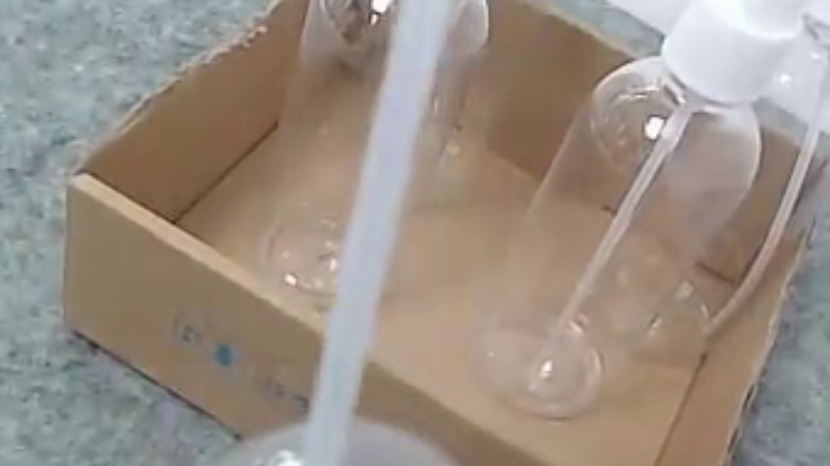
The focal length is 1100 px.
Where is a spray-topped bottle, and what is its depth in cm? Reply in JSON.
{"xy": [662, 147], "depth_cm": 24.6}
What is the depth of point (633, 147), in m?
0.25
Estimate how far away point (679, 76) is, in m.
0.23
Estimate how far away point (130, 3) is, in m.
0.37
